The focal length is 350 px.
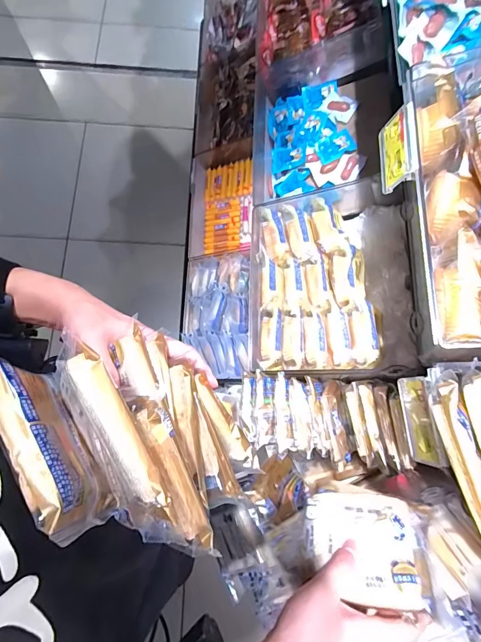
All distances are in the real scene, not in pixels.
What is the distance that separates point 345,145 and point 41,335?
1.972ft

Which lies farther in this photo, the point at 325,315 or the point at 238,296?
the point at 238,296

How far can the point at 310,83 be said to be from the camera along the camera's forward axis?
0.725 meters

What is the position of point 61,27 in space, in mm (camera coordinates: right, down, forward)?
(-842, -1379, 1671)

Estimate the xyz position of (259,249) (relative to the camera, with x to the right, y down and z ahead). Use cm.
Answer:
(3.5, -12.7, 63.3)

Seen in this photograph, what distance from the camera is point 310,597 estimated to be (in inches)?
12.42

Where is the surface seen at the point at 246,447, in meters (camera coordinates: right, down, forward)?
(0.006, 0.130, 0.365)

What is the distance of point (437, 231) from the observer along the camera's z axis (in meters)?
0.352

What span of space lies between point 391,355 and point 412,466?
16.0cm

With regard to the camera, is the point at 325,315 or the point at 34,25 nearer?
the point at 325,315

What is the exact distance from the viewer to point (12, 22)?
1.684 meters

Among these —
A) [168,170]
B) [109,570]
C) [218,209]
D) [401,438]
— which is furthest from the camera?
[168,170]

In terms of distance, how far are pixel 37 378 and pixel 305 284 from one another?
0.432m

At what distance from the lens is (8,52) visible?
1.779 m

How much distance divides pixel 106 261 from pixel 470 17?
142.3cm

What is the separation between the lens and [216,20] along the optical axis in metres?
1.032

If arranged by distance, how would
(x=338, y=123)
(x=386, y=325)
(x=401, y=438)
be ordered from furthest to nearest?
(x=338, y=123) → (x=386, y=325) → (x=401, y=438)

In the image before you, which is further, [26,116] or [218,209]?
[26,116]

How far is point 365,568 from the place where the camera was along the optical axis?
33.5cm

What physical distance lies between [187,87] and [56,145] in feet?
2.150

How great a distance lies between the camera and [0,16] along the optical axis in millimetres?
1666

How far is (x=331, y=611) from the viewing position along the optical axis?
30.7cm

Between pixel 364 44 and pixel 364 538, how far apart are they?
0.820 meters
